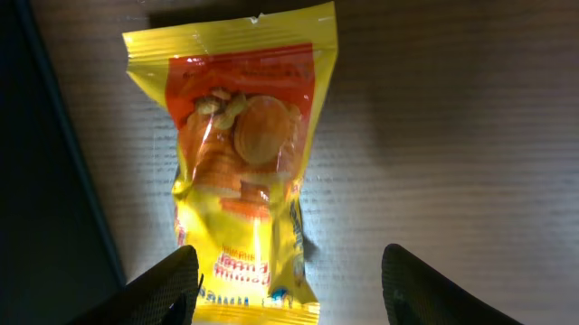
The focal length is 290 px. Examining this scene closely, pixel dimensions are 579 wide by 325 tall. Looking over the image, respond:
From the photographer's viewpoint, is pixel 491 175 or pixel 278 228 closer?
pixel 278 228

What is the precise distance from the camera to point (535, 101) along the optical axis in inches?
4.39

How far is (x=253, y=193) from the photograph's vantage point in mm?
92

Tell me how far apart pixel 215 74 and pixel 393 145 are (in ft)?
0.243

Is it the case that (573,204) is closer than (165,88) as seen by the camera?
No

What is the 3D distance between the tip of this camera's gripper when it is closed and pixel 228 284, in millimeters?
27

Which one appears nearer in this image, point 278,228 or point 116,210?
point 278,228

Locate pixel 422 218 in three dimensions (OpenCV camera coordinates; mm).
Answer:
(61, 26, 131)

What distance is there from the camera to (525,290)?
148 mm

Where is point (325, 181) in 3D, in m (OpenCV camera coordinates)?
(0.016, 0.009, 0.124)

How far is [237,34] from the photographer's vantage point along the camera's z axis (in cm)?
8.8

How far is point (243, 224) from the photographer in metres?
0.096

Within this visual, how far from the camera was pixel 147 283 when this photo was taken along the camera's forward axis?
0.070 m

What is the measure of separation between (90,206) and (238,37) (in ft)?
0.327

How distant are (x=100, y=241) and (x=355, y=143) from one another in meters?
0.122

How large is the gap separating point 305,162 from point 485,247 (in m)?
0.105

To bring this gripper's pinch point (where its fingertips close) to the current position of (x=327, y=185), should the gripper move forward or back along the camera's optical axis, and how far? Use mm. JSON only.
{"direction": "forward", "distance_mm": 30}

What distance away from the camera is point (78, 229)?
0.126 m

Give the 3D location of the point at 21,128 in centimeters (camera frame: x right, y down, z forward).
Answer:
(-10.0, -1.2, 11.0)

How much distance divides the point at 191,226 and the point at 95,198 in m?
0.055

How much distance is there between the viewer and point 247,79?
88mm

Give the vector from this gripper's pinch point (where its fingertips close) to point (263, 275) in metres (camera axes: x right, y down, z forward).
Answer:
(-0.008, 0.006, 0.009)

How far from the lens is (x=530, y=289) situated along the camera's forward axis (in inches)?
5.82

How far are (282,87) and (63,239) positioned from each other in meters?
0.112

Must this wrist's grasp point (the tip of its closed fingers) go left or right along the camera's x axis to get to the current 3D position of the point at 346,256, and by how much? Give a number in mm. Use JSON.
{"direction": "right", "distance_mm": 28}
